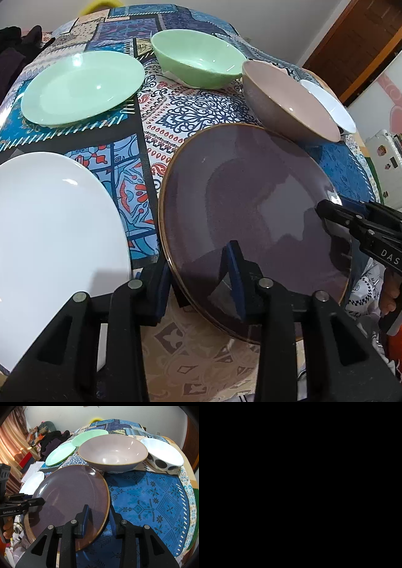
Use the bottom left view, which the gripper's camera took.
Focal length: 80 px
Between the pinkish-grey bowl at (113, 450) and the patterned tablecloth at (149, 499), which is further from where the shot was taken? the pinkish-grey bowl
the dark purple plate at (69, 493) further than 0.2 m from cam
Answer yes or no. no
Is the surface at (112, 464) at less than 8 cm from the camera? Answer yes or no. no
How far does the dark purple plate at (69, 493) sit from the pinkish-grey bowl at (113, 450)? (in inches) Around 6.4 in.
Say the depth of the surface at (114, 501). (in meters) About 0.124 m.
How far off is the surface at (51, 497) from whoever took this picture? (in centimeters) 15.6 cm from the camera.
